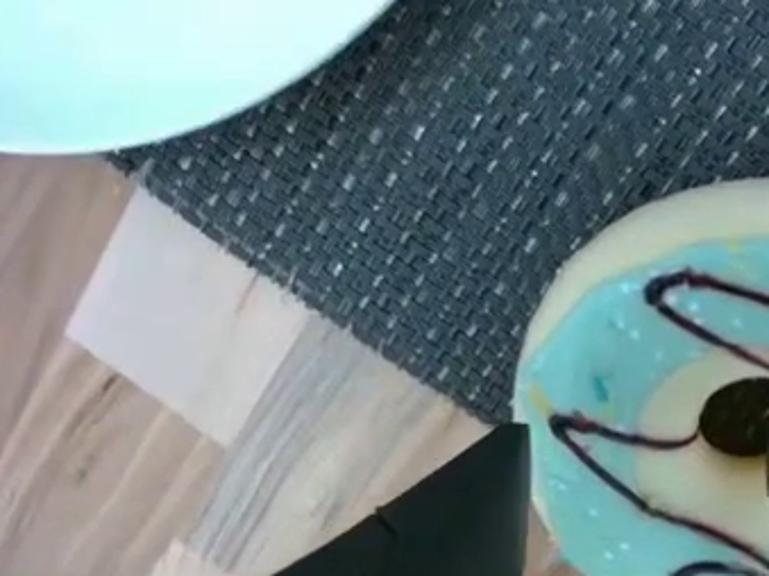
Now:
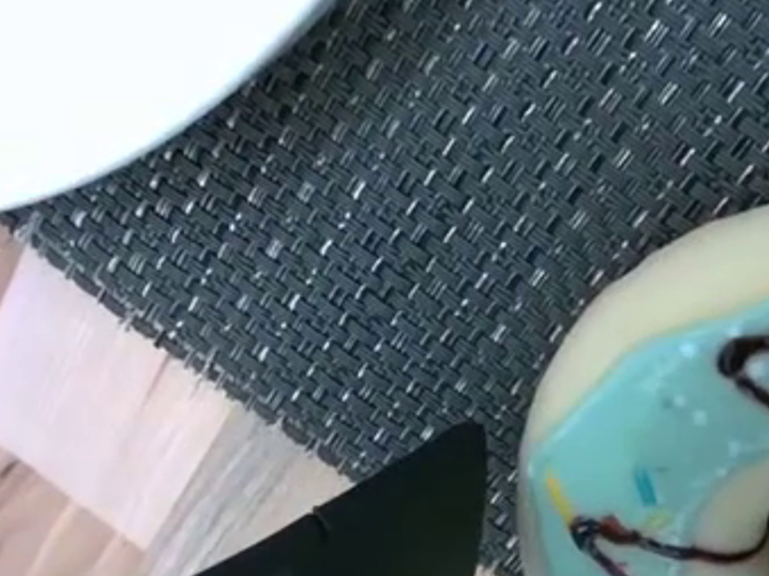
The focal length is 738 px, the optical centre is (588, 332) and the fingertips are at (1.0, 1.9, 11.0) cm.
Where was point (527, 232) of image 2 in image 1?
[553, 163]
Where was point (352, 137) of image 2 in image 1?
[415, 91]
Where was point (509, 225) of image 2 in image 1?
[539, 157]
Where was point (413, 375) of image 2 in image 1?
[461, 282]
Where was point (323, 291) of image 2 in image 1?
[388, 215]
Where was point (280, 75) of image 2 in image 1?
[359, 44]
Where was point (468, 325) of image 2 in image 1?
[506, 239]
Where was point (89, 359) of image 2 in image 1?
[189, 281]
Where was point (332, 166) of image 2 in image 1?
[398, 115]
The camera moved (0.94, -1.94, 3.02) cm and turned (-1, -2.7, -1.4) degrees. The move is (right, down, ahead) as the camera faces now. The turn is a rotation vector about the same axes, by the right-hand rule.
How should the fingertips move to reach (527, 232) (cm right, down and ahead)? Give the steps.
In image 1: (553, 163)
Lens distortion: small
Without the rotation = (553, 163) rotated by (1, 2.7, 1.4) degrees = (592, 149)
Shift in y = 149 - 232 = -83 px
Pixels from centre = 149 - 332 = -183 px
Depth = (focal length * move down - pixels from centre * move ahead) / shift = (738 * (-1.94) - (-183) * 3.02) / (-83) = (-1431.72 - (-552.66)) / (-83) = -879.06 / (-83) = 10.6 cm
Right of the camera = (x - centre x) * depth / focal length = (527 - 588) * 10.6 / 738 = -0.9 cm
Down from the camera = (y - centre y) * depth / focal length = (232 - 332) * 10.6 / 738 = -1.4 cm
From the fingertips = (right, down, depth) - fingertips = (-0.9, -1.4, 10.6) - (1.0, 1.9, 11.0) = (-1.9, -3.3, -0.4) cm
Would closing now pinch that exact spot? no
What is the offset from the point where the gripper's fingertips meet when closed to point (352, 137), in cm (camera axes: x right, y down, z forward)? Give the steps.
In image 1: (415, 91)
Lens distortion: small
Without the rotation = (415, 91) rotated by (1, 2.7, 1.4) degrees = (456, 75)
Shift in x = 456 - 352 = 104 px
Pixels from centre = 456 - 588 = -132 px
Depth = (focal length * move right - pixels from centre * move ahead) / shift = (738 * 0.94 - (-132) * 3.02) / 104 = (693.72 - (-398.64)) / 104 = 1092.36 / 104 = 10.5 cm
Right of the camera = (x - centre x) * depth / focal length = (352 - 588) * 10.5 / 738 = -3.4 cm
Down from the camera = (y - centre y) * depth / focal length = (137 - 332) * 10.5 / 738 = -2.8 cm
From the fingertips = (right, down, depth) - fingertips = (-3.4, -2.8, 10.5) - (1.0, 1.9, 11.0) = (-4.4, -4.7, -0.5) cm
Would closing now pinch that exact spot? no
